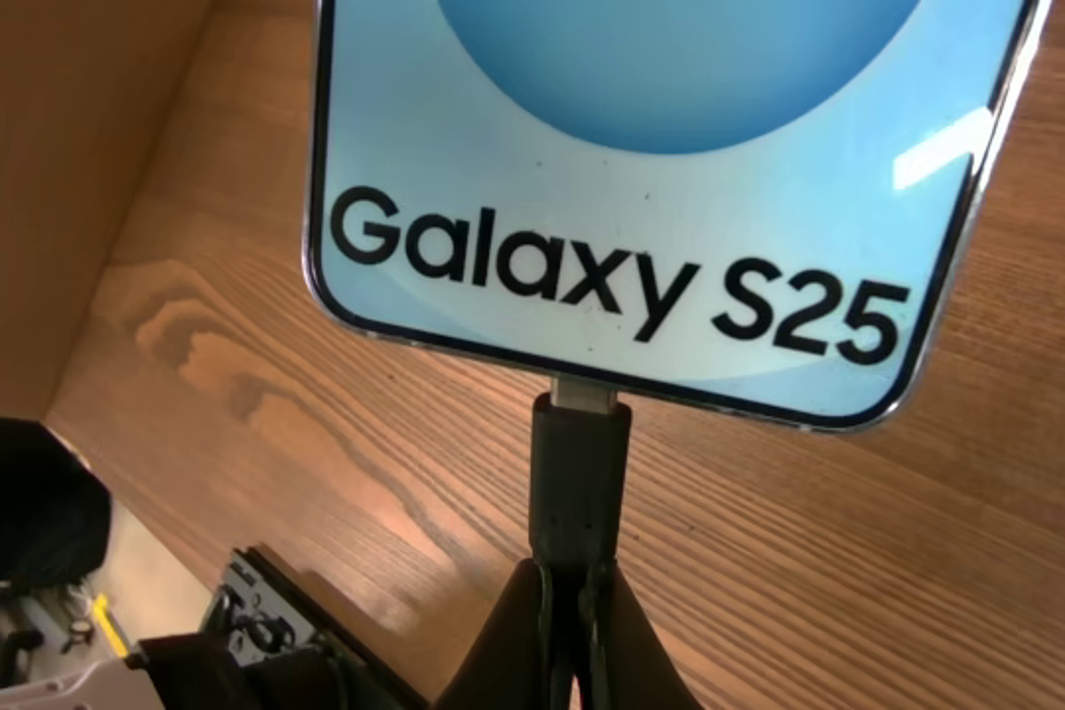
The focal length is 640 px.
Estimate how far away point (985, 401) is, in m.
0.320
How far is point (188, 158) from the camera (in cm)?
69.5
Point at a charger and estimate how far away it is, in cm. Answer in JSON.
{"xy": [580, 470], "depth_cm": 8.5}
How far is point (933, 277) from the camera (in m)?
0.067
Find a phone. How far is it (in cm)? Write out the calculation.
Location: (634, 178)
Edge pixels: (306, 215), (975, 215)
Apparent size = 975 - 306 = 669 px
Actual size ≈ 7.4 cm
Distance from the camera = focal length × actual size / apparent size = 640 × 7.4 / 669 = 7.1 cm
